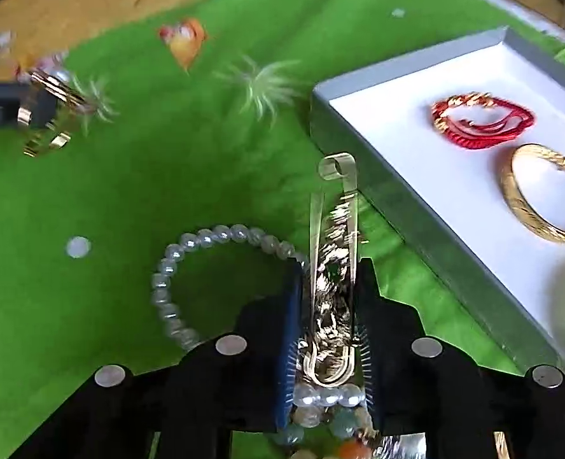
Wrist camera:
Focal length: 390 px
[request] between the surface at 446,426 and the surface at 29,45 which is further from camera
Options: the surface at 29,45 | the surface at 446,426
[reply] the surface at 29,45
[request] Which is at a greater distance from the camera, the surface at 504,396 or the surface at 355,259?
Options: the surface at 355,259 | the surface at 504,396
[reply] the surface at 355,259
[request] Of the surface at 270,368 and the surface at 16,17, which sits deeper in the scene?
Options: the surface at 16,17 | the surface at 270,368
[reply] the surface at 16,17
